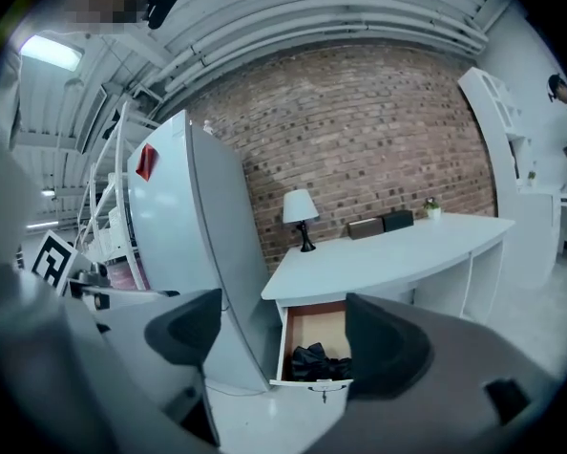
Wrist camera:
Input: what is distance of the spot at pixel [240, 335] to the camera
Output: 52.5 centimeters.
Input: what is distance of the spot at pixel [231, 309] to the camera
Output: 52.7 centimeters.
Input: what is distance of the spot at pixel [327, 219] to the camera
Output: 95.7 centimeters.
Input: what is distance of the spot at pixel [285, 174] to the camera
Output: 97.2 centimeters.
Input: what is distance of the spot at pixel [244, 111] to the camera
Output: 96.2 centimeters.
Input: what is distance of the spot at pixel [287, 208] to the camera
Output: 80.4 centimeters.
